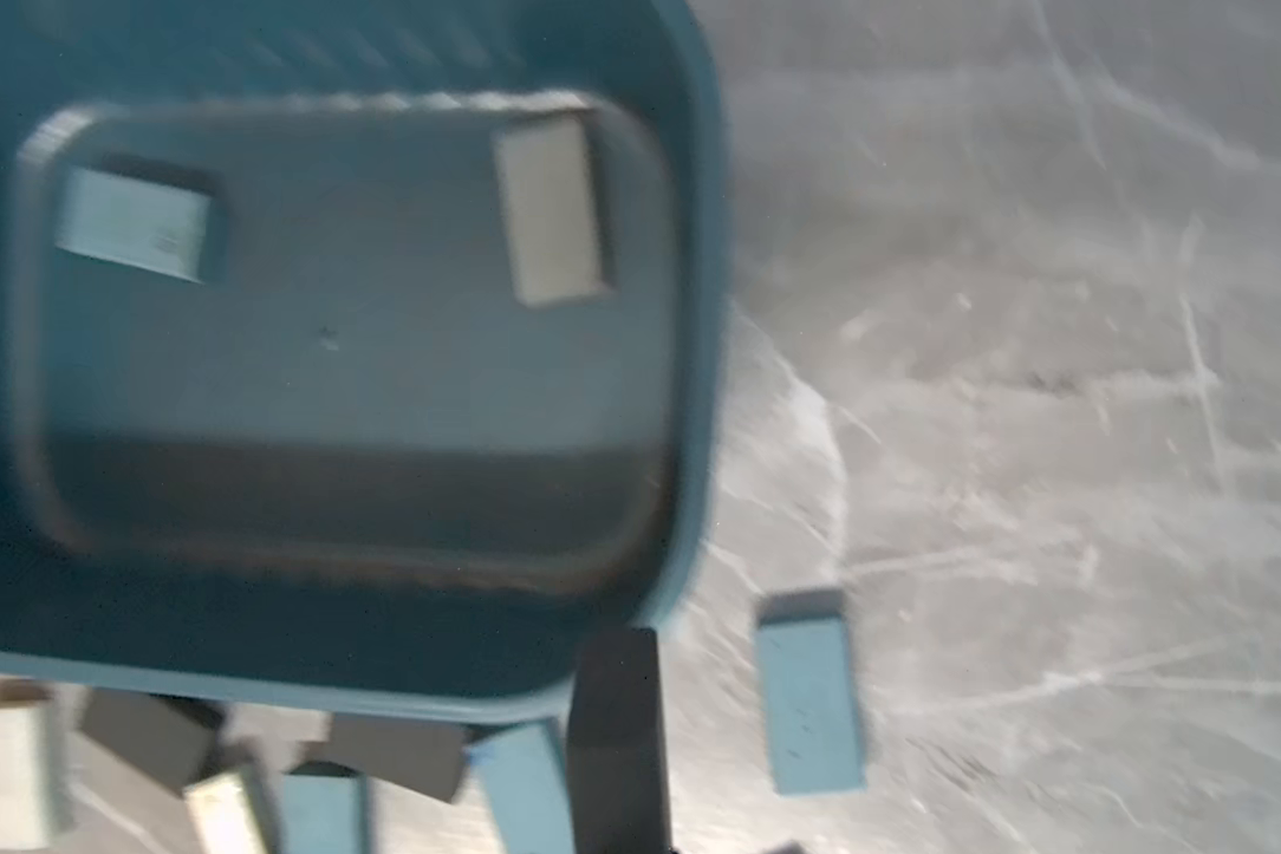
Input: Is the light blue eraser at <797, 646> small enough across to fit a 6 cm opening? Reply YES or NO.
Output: YES
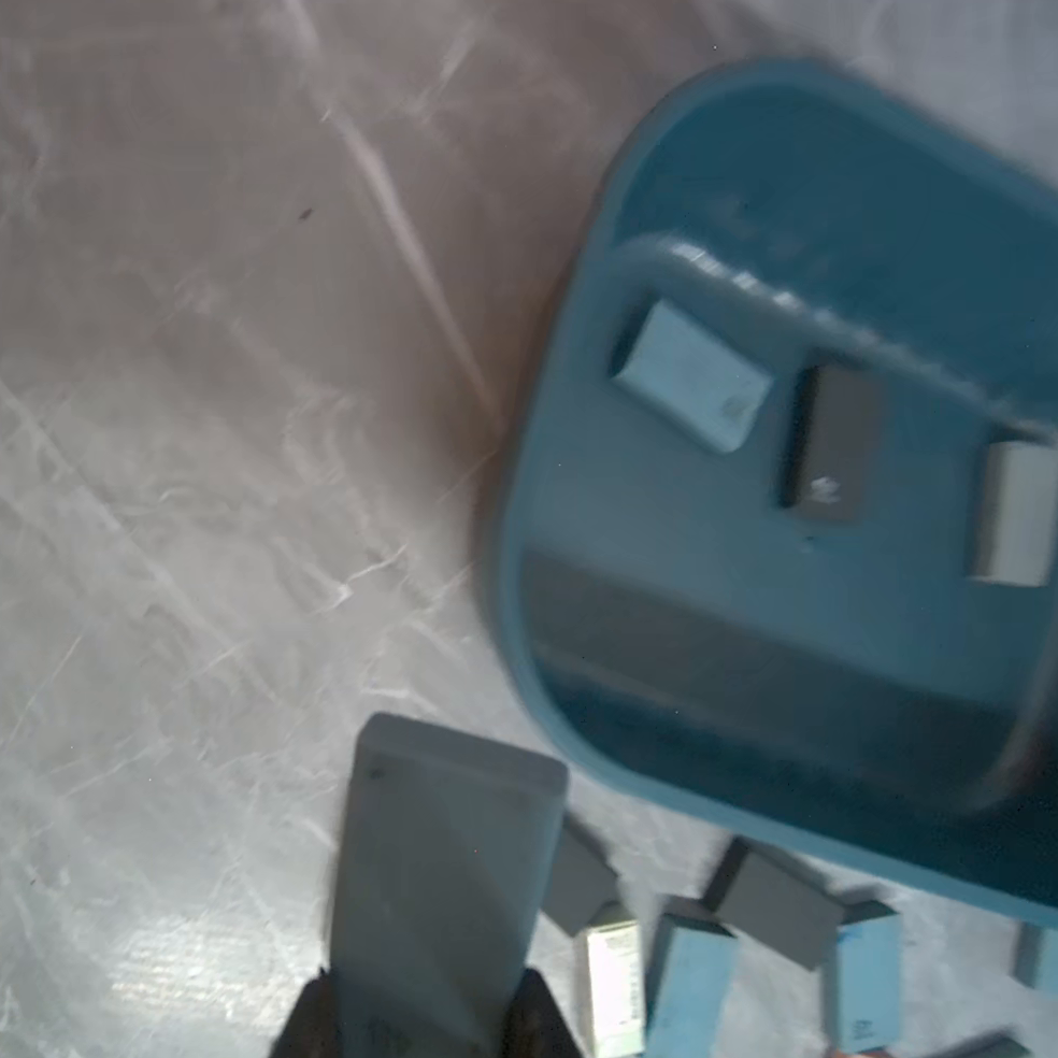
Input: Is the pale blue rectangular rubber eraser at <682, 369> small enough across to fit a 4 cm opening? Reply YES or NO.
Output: YES
